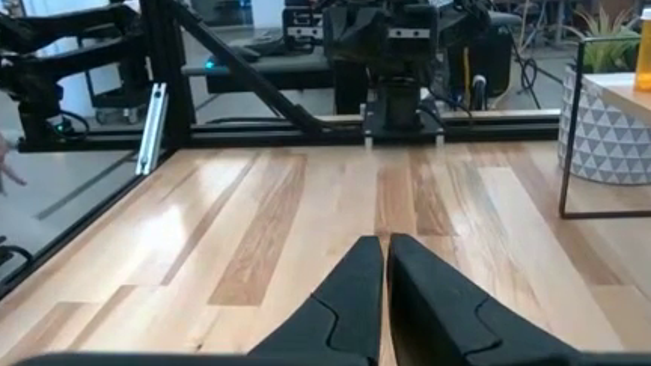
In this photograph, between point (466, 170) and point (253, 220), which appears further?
point (466, 170)

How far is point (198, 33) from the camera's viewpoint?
0.734m

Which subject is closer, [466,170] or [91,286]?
[91,286]

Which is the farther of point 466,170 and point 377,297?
point 466,170

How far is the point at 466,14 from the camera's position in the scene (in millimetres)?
584

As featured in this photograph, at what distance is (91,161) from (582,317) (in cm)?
65.4

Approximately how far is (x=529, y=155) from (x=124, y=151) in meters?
0.586

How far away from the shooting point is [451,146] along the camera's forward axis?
0.672 meters

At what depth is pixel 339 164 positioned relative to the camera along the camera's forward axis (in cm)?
63.5

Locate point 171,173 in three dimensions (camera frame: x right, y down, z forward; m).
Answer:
(-0.202, -0.012, 0.647)

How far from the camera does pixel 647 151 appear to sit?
0.541 meters

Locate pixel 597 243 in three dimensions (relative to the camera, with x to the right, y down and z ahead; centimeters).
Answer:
(24.4, 5.4, 43.2)

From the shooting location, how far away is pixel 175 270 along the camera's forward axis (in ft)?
1.448

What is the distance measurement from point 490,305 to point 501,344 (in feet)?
0.039

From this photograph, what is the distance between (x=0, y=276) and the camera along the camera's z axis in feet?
1.476

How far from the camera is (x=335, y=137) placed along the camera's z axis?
28.87 inches

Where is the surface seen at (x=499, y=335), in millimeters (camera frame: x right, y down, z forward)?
(22, 20, 63)

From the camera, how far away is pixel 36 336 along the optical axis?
1.221 feet

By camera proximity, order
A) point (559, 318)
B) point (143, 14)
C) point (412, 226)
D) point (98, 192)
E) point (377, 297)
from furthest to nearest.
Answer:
point (143, 14) → point (98, 192) → point (412, 226) → point (559, 318) → point (377, 297)

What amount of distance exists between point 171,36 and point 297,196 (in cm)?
34.7

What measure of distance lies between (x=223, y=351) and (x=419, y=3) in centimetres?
41.3

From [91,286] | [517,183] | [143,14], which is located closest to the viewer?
[91,286]

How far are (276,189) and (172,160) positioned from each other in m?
0.199
